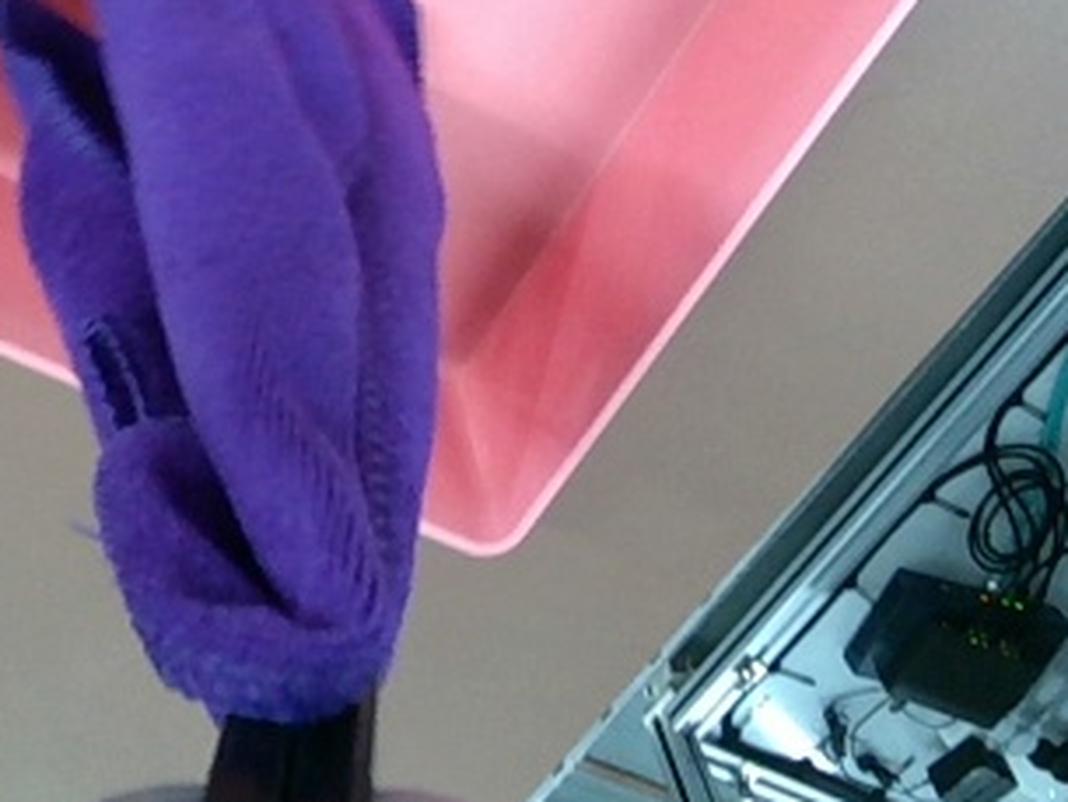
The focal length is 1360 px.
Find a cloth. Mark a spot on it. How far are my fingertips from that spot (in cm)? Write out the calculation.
Where the fingertips would meet: at (315, 737), depth ≈ 16.4 cm
Cloth: at (229, 152), depth ≈ 15.8 cm
Forward = object depth - fingertip depth = 15.8 - 16.4 = -0.6 cm
Right of the fingertips ≈ -1.0 cm
Down from the fingertips ≈ -7.0 cm
Straight-line distance = √(forward² + right² + down²) = √((-0.6)² + (-1.0)² + (-7.0)²) = 7.1 cm
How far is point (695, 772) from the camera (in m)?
1.546
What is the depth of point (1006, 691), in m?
1.560
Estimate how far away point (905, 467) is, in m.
1.456
